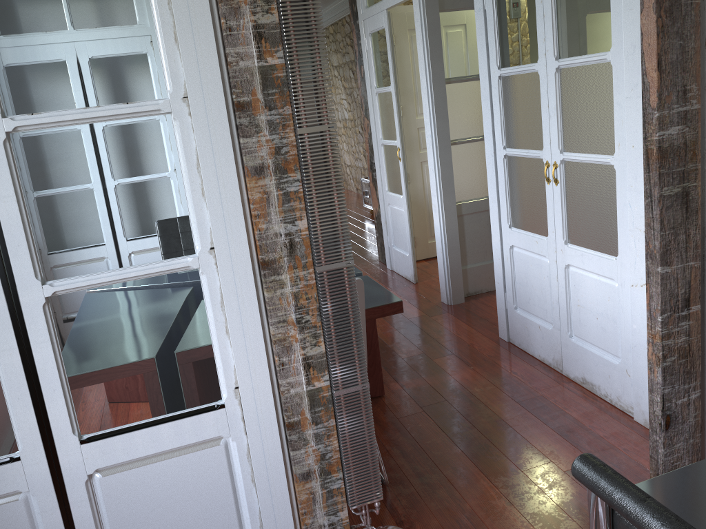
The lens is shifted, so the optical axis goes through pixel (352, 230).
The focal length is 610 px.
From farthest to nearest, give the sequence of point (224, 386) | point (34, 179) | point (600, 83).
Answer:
point (600, 83) > point (224, 386) > point (34, 179)

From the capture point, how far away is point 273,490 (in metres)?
1.88

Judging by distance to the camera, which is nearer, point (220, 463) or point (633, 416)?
point (220, 463)

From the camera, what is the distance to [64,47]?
5.02ft

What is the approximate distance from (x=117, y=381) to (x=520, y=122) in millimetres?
2375

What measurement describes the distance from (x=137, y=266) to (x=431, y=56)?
2961 mm

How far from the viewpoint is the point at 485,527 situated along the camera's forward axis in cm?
220

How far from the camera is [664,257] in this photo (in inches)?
81.5

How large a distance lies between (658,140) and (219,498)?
1787 mm

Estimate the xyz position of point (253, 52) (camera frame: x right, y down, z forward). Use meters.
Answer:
(-0.27, -0.48, 1.63)

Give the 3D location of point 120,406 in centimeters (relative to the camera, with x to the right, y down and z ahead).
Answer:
(-66, 50, 172)

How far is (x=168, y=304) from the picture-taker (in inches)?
67.5

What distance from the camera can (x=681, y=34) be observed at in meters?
1.94

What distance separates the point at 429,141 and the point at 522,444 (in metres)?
2.25

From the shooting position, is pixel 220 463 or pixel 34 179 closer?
pixel 34 179

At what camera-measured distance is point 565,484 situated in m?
2.37

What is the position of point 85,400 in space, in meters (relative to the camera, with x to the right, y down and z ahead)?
(-0.74, 0.47, 1.69)

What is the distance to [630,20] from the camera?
2.34 metres

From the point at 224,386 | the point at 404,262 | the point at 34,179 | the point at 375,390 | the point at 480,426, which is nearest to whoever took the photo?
the point at 34,179

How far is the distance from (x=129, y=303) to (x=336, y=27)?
8.82 meters

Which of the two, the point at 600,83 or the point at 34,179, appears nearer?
the point at 34,179

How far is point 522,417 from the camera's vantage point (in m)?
2.88

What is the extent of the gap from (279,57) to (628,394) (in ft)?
7.17
